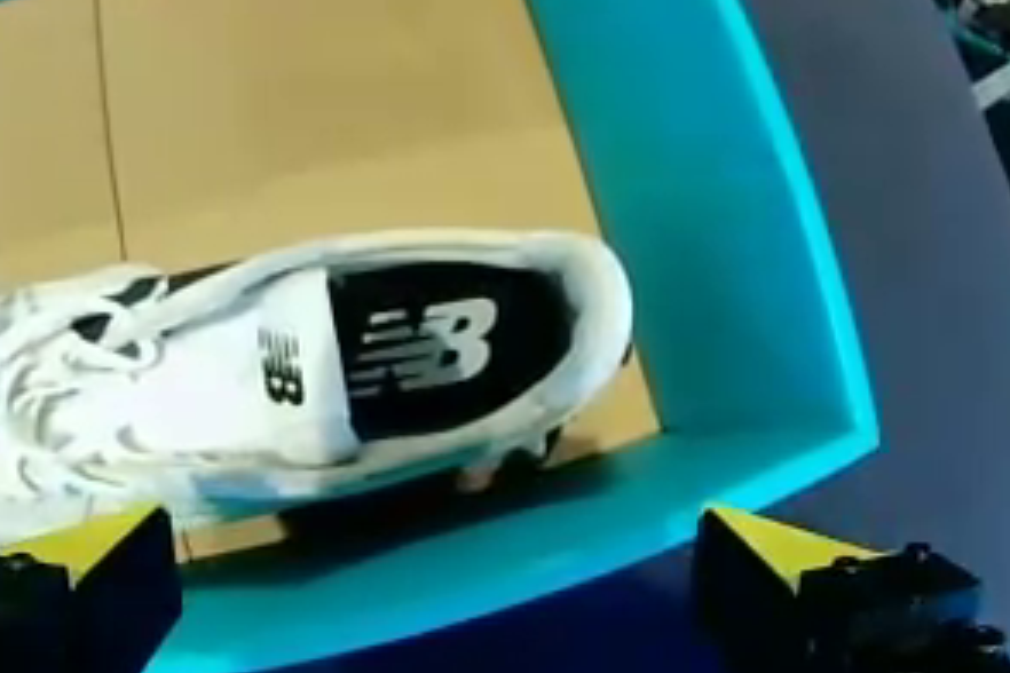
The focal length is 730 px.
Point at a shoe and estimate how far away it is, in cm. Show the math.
Pixel: (331, 369)
Endpoints: (233, 265), (258, 511)
Size in pixels = √((258 − 233)² + (511 − 265)²) = 247 px
Physical size ≈ 6.9 cm
Depth = focal length × physical size ÷ size in pixels = 730 × 6.9 ÷ 247 = 20.4 cm
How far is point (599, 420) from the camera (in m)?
0.302
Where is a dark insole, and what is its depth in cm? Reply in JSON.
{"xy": [444, 338], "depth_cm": 25.8}
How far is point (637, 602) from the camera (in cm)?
28.9
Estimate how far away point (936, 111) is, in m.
0.384
